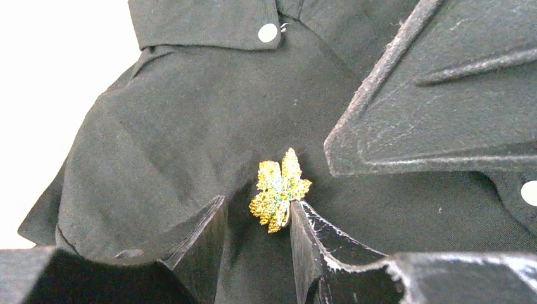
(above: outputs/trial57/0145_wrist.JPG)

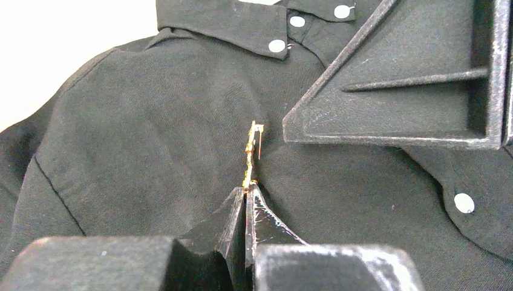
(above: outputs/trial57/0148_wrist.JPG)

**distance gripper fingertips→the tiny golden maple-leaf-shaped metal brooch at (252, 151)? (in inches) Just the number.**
1.0

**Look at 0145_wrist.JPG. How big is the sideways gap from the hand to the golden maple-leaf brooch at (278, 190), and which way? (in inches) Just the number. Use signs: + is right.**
0.4

